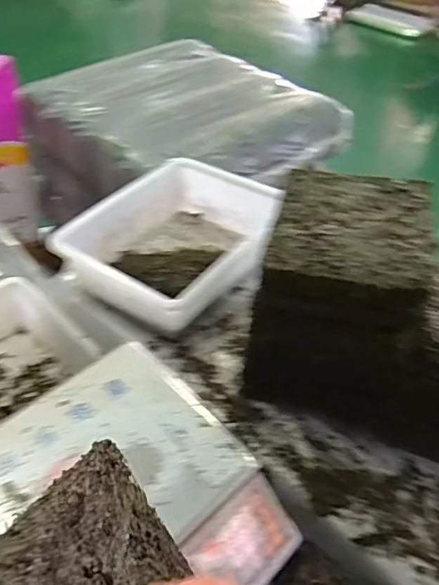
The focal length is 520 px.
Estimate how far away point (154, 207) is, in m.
0.89
